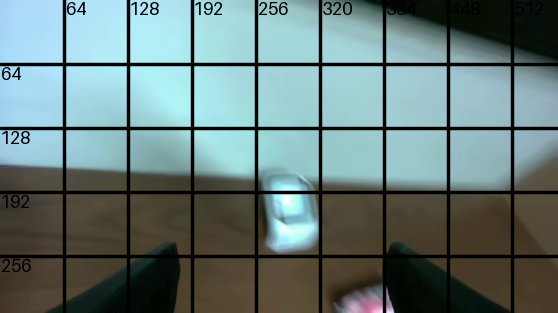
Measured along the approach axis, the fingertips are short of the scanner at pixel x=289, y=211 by 14 in.
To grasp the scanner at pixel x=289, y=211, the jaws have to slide right.
